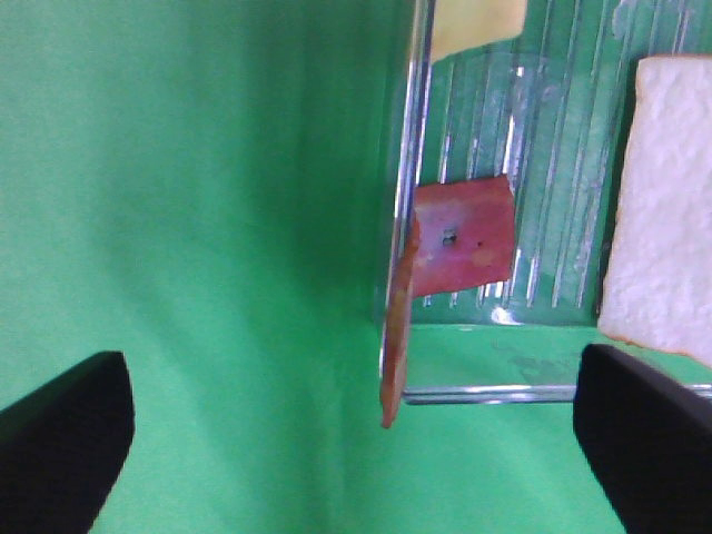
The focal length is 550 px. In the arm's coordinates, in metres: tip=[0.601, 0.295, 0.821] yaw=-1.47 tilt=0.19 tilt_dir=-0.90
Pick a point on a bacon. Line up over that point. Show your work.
Bacon: pixel (456, 238)
Going straight down, the gripper lands at: (310, 263)
Gap right in the picture ≈ 0.056 m
Gap up in the picture ≈ 0.009 m
Picture right, in the arm's axes = (cos(yaw), sin(yaw)) = (cos(-1.47), sin(-1.47)) = (0.101, -0.995)
Picture up, in the arm's axes = (-sin(yaw), cos(yaw)) = (0.995, 0.101)
Move = gap right × picture right + gap up × picture up = 0.056 × (0.101, -0.995) + 0.009 × (0.995, 0.101) = (0.015, -0.055) m
Target = tip + move = (0.601, 0.295) + (0.015, -0.055) = (0.616, 0.240) m
Distance to move = √(0.015² + (-0.055)²) = 0.057 m
Lined up to begin with (within 0.02 m)? 0.057 ≥ 0.02, so no
